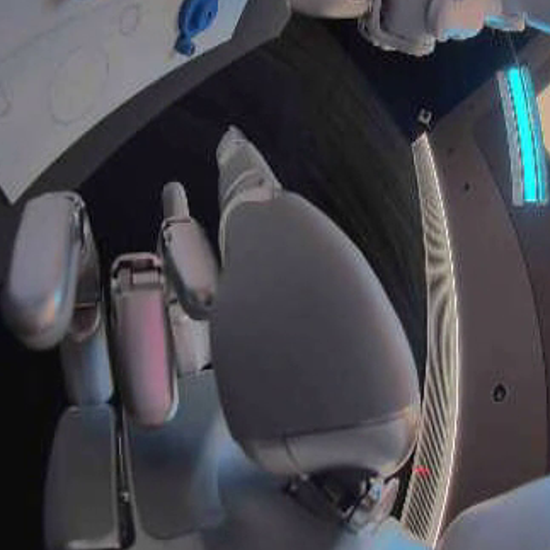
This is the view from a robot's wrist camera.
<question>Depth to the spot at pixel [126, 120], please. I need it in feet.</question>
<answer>It's about 0.7 ft away.</answer>
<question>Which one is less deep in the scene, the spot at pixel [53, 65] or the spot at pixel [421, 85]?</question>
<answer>It's the spot at pixel [53, 65].</answer>
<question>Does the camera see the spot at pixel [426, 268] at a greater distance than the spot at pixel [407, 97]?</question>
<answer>no</answer>
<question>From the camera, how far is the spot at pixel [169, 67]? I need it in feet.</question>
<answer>0.7 ft.</answer>
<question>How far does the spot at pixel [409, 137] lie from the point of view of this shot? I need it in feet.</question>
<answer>It's about 7.6 ft away.</answer>
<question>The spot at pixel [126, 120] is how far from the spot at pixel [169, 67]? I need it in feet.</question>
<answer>~0.3 ft</answer>
